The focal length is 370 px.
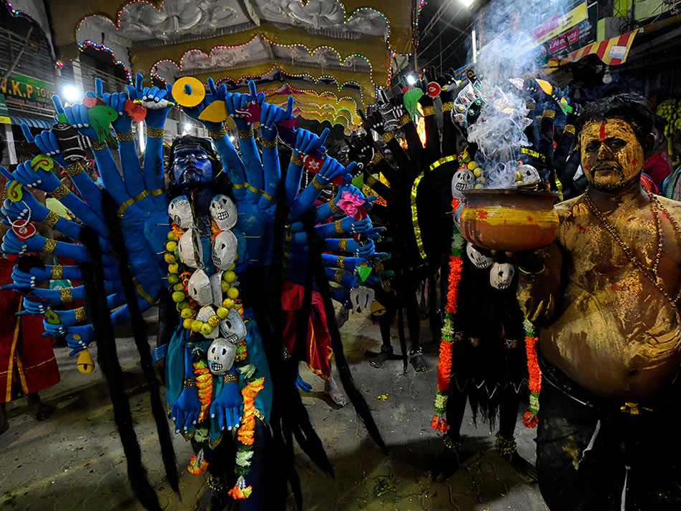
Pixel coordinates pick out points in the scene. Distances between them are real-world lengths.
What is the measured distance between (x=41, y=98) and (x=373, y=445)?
11249 mm

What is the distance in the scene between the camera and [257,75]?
4.73m

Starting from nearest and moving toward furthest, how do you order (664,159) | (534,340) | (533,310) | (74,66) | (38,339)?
(533,310) → (534,340) → (38,339) → (664,159) → (74,66)

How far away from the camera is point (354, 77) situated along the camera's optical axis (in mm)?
5296

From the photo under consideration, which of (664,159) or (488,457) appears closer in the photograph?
(488,457)

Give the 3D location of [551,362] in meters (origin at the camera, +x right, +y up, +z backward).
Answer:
(0.89, -0.45, -1.56)

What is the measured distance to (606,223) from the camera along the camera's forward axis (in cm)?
141

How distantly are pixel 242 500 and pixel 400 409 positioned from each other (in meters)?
1.77

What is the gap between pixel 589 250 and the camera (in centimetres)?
142

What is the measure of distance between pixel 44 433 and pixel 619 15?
9767mm

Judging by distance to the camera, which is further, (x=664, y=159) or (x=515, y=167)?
(x=664, y=159)

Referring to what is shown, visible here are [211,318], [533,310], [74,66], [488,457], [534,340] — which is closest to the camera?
[533,310]

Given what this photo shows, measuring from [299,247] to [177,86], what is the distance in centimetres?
105

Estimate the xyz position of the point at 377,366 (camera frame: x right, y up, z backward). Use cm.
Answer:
(42, -128, -427)

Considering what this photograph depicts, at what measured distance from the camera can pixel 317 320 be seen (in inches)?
118

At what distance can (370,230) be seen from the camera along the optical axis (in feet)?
7.61

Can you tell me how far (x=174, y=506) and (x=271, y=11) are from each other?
4.27 metres

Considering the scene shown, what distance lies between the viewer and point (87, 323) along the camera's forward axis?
2036 millimetres

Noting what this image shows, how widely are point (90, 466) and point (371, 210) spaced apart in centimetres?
295

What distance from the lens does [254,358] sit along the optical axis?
6.84 feet

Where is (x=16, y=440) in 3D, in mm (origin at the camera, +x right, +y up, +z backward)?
(-2759, -1572, -3147)

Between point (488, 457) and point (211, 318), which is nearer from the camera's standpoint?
point (211, 318)

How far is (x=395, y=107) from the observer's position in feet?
8.46
